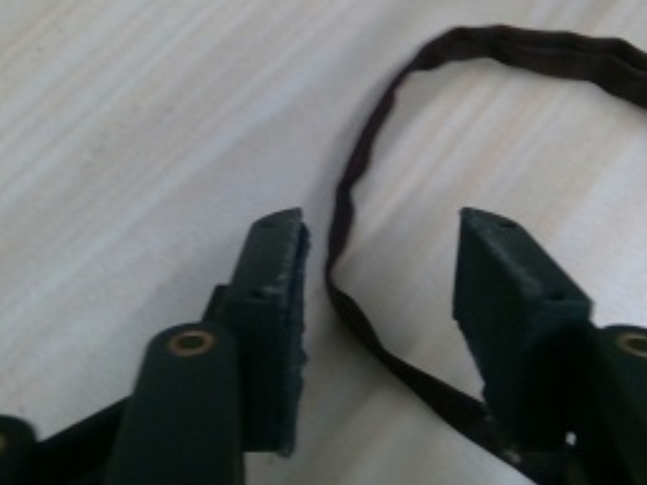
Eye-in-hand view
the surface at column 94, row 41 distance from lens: 14 cm
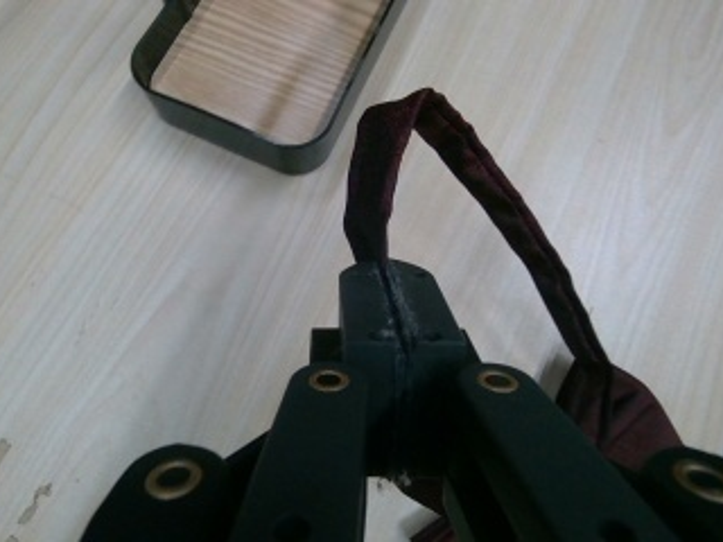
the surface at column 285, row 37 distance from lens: 25 cm
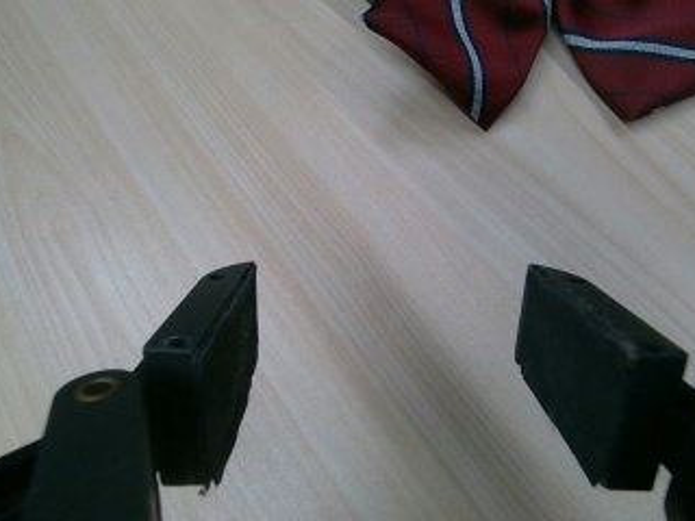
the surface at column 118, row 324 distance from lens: 17 cm
